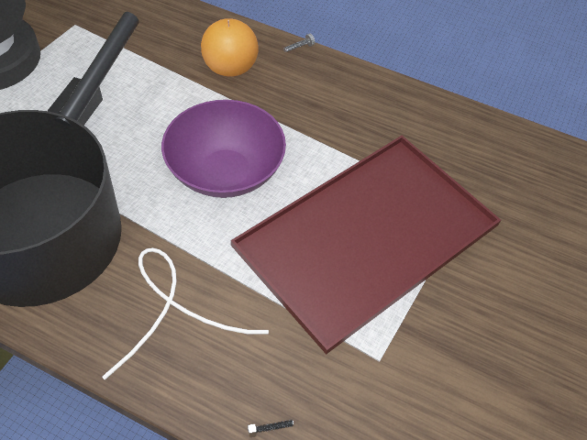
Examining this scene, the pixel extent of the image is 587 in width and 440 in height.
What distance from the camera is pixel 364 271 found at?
2.578 ft

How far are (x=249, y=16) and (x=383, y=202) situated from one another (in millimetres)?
1783

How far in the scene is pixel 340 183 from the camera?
0.863 metres

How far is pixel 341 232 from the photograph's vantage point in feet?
2.683

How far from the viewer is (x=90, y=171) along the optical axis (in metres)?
0.821

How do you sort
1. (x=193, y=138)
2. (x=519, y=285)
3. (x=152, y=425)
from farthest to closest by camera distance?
(x=193, y=138), (x=519, y=285), (x=152, y=425)

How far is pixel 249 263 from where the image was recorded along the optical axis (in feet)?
2.561

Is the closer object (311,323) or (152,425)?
(152,425)

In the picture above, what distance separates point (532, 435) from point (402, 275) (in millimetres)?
223

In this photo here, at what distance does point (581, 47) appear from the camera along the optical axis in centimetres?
242.8

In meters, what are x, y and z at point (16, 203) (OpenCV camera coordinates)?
(-0.346, -0.020, 0.819)

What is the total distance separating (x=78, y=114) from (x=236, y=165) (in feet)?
0.689

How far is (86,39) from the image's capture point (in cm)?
100.9

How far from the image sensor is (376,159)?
35.07 inches

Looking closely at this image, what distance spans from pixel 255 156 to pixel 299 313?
0.240 meters

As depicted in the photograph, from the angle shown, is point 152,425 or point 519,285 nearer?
point 152,425

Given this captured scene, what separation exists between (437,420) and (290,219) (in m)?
0.295

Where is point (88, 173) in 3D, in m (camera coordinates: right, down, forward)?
(-0.259, -0.059, 0.828)

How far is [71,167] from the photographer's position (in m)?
0.832

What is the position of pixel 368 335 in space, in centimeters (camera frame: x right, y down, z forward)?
(8.5, 13.0, 74.1)

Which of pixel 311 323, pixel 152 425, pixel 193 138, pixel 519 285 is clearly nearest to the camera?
pixel 152 425

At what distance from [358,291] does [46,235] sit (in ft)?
1.254
